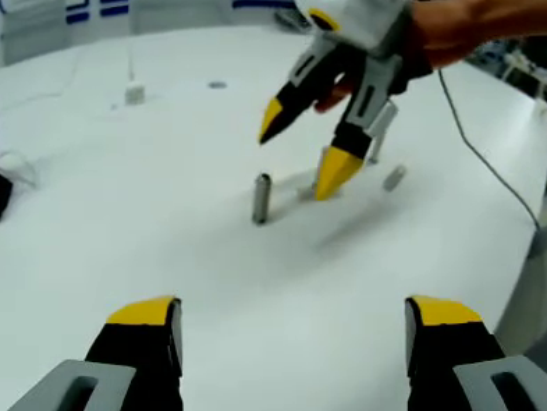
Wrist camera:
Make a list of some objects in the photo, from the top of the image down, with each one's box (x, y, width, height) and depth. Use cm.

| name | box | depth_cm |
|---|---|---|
| silver metal cylinder | [383, 164, 23, 28] | 39.2 |
| silver metal cylinder | [252, 173, 19, 51] | 28.1 |

